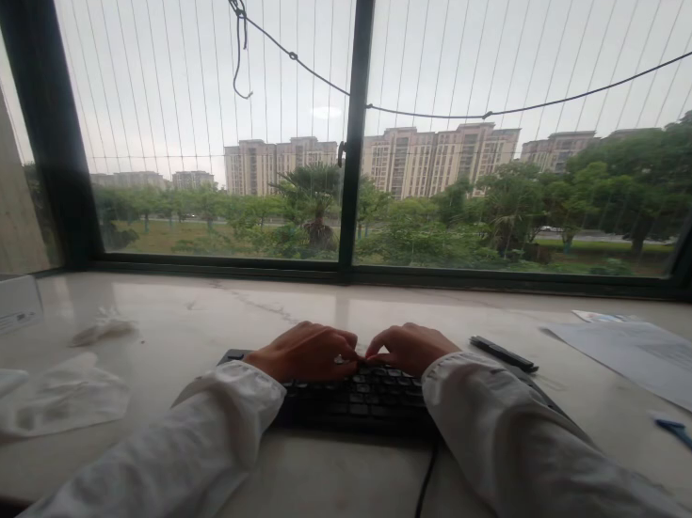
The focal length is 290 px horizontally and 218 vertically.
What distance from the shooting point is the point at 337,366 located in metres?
0.358

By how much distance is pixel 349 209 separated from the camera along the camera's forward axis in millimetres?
831

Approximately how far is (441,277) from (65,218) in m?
1.243

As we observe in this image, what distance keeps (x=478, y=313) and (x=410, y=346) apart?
0.431 m

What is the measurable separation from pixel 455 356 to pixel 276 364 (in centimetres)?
19.4

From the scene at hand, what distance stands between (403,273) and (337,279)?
204 mm

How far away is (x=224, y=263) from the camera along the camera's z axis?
0.896 metres

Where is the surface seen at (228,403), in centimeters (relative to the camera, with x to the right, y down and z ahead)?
(-11.2, 18.2, 25.9)

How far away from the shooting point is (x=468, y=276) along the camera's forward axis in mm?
919

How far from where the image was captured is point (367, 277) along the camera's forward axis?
927 millimetres

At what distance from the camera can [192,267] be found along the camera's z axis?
0.907m

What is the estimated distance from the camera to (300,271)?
92.2cm

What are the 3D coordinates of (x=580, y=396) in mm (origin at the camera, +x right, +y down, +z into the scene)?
(303, 238, 405)

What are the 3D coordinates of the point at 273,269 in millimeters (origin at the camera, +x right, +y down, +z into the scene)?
(-237, 46, 918)

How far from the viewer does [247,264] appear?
90.3 centimetres

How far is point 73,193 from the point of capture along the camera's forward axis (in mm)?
851
